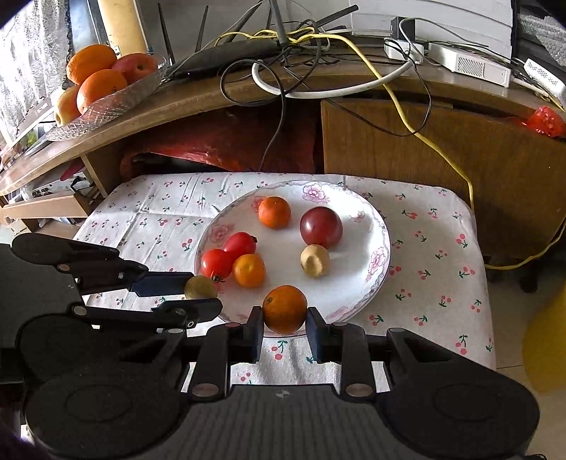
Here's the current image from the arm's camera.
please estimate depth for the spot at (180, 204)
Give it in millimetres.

354 mm

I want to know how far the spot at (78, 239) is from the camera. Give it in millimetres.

344 mm

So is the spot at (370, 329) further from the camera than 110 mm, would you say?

yes

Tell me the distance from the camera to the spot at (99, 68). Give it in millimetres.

266 mm

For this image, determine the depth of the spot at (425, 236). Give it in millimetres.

253 mm

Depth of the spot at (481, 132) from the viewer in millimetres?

224 mm

